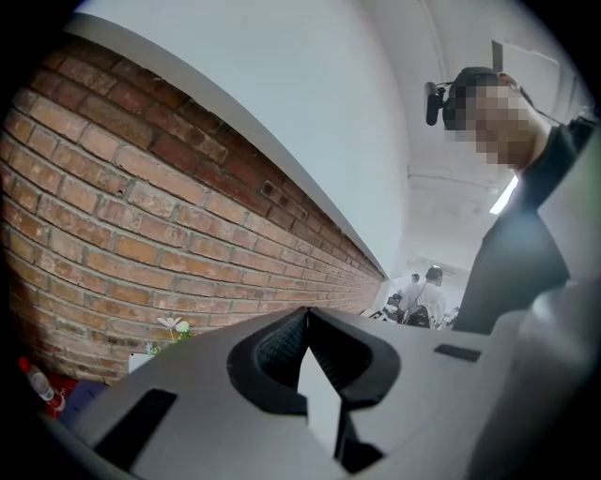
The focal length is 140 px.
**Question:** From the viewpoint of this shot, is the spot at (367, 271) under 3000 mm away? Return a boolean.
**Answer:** true

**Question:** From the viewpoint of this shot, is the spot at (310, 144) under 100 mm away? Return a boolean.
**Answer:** false

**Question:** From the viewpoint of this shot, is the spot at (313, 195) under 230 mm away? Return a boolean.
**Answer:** false

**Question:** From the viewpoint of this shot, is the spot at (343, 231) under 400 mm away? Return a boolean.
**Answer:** false

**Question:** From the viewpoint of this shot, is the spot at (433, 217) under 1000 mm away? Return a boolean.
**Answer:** false

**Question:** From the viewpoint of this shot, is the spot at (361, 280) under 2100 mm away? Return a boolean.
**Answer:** true

